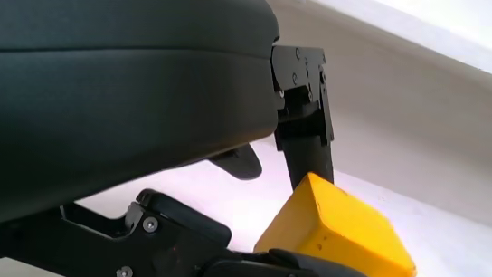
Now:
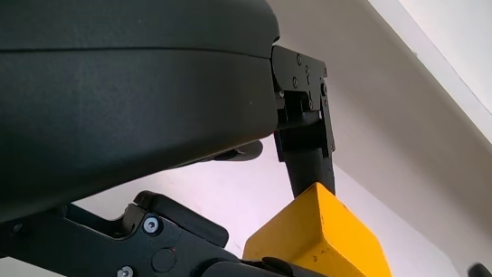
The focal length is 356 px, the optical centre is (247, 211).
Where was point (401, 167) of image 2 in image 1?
out of view
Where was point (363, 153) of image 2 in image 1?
[465, 187]
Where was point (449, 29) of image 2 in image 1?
out of view
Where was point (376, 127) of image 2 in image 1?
[471, 154]
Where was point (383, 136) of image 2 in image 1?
[484, 162]
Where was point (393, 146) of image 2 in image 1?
out of view
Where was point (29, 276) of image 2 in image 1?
out of view
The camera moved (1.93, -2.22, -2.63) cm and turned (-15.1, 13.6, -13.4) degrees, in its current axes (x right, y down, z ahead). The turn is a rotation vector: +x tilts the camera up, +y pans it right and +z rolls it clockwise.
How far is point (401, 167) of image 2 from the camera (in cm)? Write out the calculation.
Match in image 1: out of view, so can't triangulate
Depth by eye ≈ 64.3 cm
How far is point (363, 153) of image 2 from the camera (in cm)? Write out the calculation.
Match in image 1: (465, 187)
Lens distortion: small
With the camera's turn undone = (465, 187) rotated by (15.1, -13.6, 13.4) degrees = (377, 137)
Disparity in y = 137 − 153 = -16 px
Pixels from centre = 137 − 211 = -74 px
Depth = (focal length × move down − pixels from centre × move ahead) / disparity = (356 × (-2.22) − (-74) × (-2.63)) / (-16) = (-790.32 − 194.62) / (-16) = -984.94 / (-16) = 61.6 cm
